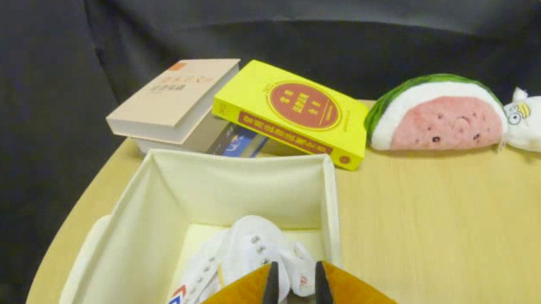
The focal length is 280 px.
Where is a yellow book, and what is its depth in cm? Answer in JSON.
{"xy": [268, 99], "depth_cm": 46.3}
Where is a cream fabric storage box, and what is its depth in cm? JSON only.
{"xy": [192, 192], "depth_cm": 27.8}
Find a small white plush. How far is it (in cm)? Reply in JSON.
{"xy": [523, 136], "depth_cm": 45.4}
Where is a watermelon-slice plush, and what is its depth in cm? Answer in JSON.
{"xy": [439, 112], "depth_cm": 43.1}
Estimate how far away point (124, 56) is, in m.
0.684
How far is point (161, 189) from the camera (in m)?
0.262
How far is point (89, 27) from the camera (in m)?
0.576
